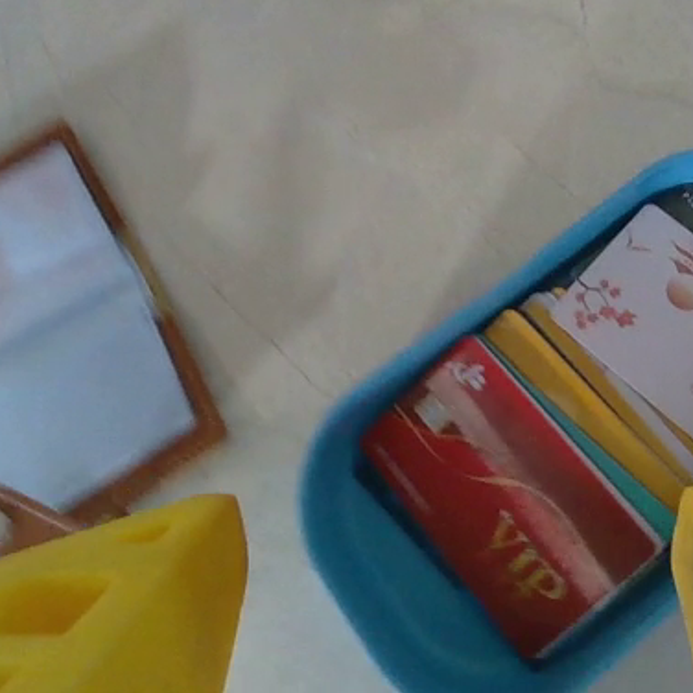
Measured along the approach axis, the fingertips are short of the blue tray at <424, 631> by 3.2 in.
